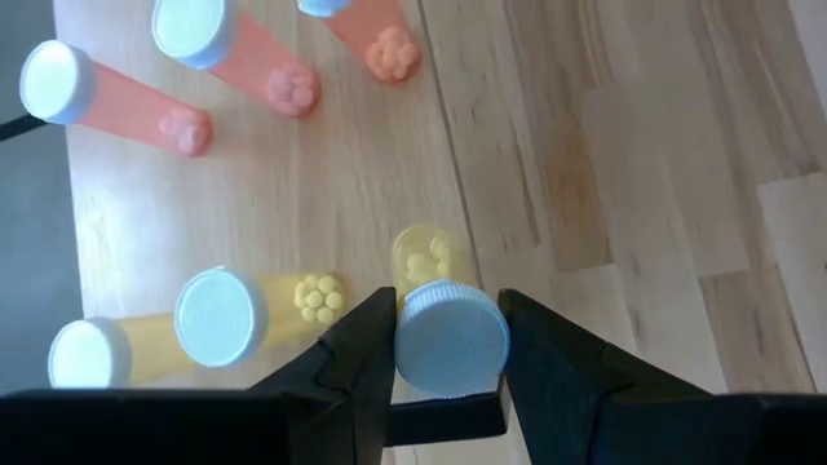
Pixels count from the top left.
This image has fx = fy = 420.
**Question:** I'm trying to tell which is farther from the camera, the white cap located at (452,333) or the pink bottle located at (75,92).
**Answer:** the pink bottle

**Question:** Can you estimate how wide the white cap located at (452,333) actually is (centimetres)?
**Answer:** 2.5 centimeters

